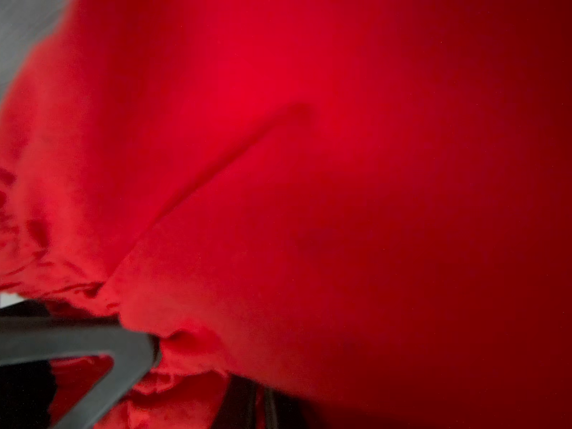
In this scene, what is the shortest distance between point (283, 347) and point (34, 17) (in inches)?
9.73

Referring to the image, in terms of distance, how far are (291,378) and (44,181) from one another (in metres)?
0.086

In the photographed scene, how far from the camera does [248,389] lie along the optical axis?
2.71 inches

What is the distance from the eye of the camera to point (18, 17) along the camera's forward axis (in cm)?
16.0

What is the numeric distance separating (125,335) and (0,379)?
0.146 ft

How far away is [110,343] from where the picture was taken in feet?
0.261

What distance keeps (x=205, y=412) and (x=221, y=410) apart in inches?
1.61

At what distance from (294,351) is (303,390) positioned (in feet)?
0.033

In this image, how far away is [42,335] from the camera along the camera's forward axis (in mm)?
73

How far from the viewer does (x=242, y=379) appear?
7.1 centimetres

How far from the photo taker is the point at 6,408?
74 mm

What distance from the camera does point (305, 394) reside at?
73mm

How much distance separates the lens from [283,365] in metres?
0.076

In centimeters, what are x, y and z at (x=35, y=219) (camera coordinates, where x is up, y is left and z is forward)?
(-0.1, 7.2, 6.2)

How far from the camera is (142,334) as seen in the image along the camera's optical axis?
8.3 cm

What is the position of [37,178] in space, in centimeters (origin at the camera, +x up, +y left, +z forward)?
(0.9, 6.6, 5.7)

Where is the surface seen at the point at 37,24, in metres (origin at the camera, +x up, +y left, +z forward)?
(0.120, 0.168, 0.146)
